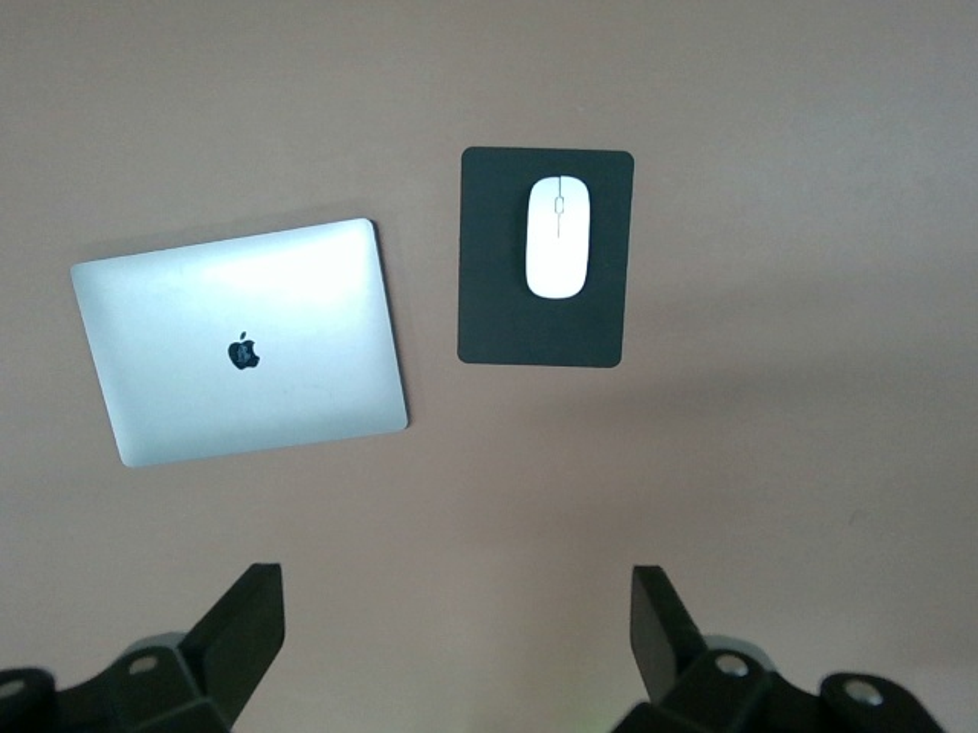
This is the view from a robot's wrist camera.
how much to move the arm left or right and up or down so it lines up with the mouse
1. left 7 cm; down 18 cm
2. right 7 cm; up 18 cm
3. left 7 cm; up 18 cm
4. right 7 cm; down 18 cm
2. right 7 cm; up 18 cm

How far must I push the gripper forward so the fingertips line up with the mouse?
1. 40 cm
2. 28 cm
1. 40 cm

